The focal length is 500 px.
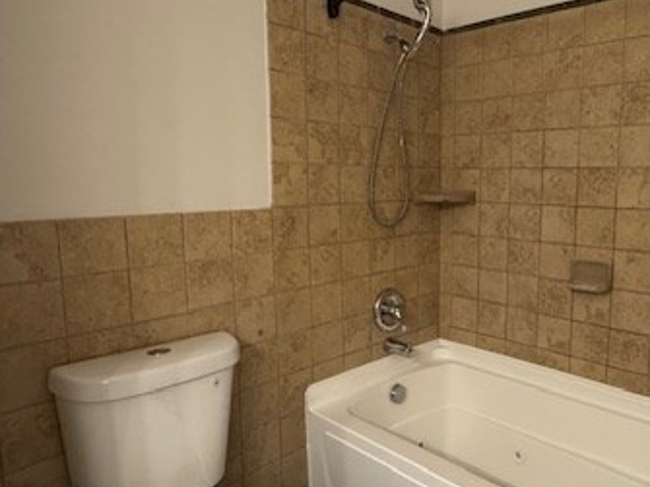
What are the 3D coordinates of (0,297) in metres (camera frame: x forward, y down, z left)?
(1.24, 0.11, 0.66)

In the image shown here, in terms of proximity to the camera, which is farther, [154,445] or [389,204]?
[389,204]

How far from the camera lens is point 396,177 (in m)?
1.92

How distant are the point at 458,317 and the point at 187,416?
1208mm

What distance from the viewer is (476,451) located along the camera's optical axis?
1.94 m

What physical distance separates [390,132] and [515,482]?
1.38 meters

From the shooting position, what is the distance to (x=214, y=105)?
1.48 m

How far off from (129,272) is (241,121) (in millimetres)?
513

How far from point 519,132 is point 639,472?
4.15ft

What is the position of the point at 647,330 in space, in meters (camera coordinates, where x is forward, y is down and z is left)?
(1.53, 0.30, -1.09)

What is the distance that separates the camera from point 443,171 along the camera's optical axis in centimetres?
210

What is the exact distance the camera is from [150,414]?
50.7 inches

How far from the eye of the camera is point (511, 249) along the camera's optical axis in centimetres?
189

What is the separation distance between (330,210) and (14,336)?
90 centimetres

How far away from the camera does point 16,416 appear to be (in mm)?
1284

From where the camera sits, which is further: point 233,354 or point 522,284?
point 522,284

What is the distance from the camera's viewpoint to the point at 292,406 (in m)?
1.72

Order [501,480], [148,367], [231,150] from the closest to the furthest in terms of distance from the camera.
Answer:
[148,367] → [231,150] → [501,480]

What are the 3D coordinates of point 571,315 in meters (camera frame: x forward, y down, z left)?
(1.73, 0.27, -0.92)

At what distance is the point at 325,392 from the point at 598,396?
0.96 metres

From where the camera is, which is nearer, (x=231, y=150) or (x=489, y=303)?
(x=231, y=150)

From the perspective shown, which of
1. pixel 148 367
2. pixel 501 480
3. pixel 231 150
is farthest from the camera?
pixel 501 480

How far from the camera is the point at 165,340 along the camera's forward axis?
4.76 ft
